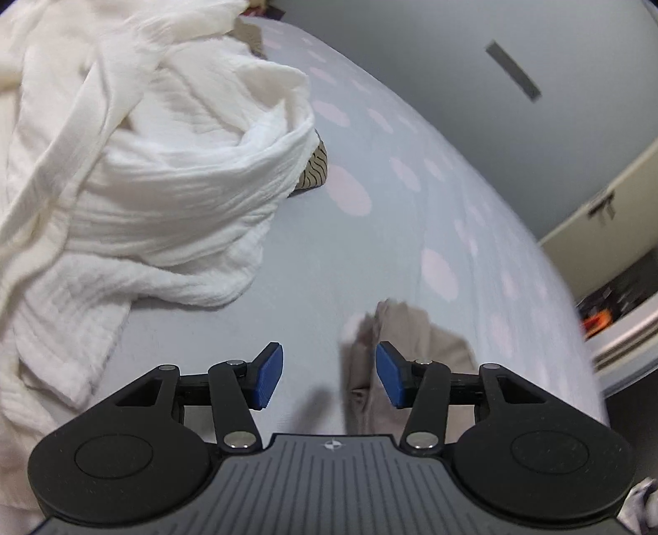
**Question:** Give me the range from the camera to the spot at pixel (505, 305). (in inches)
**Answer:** 17.4 in

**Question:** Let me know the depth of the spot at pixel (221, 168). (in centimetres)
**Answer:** 12.5 cm

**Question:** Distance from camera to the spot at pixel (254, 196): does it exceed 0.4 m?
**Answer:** no

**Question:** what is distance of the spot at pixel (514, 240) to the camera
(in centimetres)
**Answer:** 77.3 cm

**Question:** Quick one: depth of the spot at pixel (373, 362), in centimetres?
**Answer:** 20.4 cm

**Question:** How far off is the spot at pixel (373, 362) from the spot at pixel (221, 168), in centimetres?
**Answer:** 15.4 cm

